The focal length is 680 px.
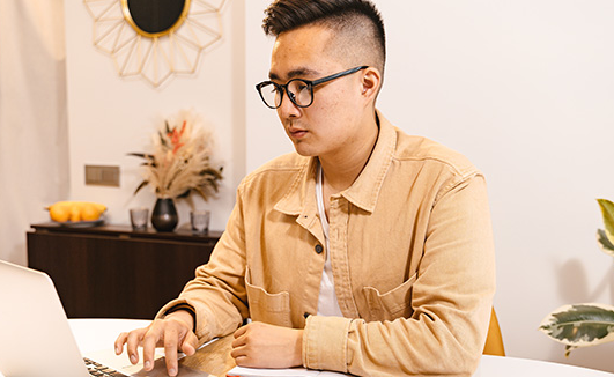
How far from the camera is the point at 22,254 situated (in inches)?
152

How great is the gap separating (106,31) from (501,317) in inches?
95.8

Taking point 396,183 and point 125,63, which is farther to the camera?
point 125,63

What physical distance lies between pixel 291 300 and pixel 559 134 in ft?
4.42

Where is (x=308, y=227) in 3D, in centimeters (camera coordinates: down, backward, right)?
(9, -152, 0)

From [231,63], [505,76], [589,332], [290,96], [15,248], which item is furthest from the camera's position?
[15,248]

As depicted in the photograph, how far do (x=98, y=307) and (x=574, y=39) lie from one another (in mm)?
2426

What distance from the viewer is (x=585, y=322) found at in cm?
210

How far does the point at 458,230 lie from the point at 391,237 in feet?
0.55

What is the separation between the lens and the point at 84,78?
144 inches

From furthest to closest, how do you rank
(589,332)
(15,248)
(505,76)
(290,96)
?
(15,248) > (505,76) > (589,332) > (290,96)

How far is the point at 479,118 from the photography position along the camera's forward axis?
252cm

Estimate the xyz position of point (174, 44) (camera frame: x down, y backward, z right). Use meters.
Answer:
(-0.72, -3.39, -0.66)

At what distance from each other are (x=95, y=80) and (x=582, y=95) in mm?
2462

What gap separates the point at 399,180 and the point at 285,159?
0.35 metres

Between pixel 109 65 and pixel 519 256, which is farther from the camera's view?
pixel 109 65

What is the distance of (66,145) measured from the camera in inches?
159

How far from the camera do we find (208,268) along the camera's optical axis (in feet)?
5.47

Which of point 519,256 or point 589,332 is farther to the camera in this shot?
point 519,256

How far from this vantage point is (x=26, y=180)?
388 centimetres

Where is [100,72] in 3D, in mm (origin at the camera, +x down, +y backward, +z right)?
(-618, -3622, -1101)

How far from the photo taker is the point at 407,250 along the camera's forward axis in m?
1.46

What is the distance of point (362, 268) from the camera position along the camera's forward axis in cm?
149
